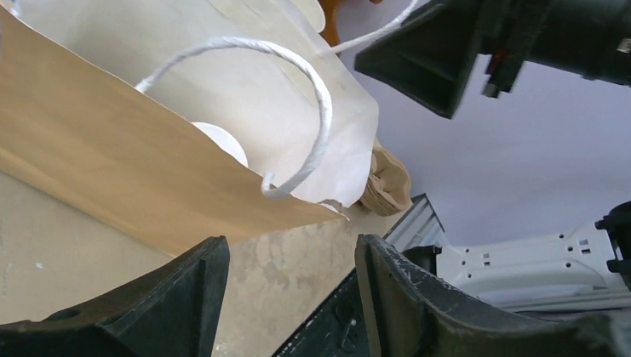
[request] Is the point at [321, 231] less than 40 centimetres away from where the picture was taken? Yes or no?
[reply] no
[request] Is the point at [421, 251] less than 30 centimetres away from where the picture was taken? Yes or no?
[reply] no
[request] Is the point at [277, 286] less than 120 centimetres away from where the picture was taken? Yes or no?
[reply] yes
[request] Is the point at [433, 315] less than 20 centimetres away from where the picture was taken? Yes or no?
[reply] yes
